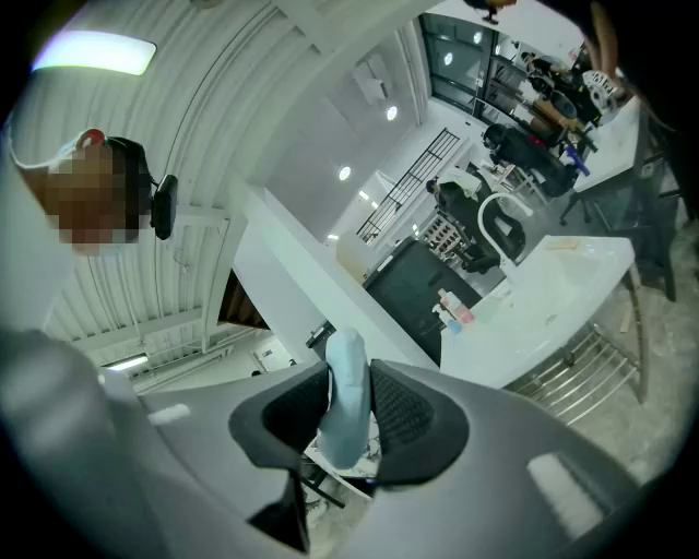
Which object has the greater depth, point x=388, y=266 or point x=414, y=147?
point x=414, y=147
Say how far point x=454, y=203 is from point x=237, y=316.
342.7 centimeters
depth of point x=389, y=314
110.4 centimeters
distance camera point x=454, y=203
107.9 centimeters
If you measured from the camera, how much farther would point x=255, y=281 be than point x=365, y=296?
60.8 centimeters
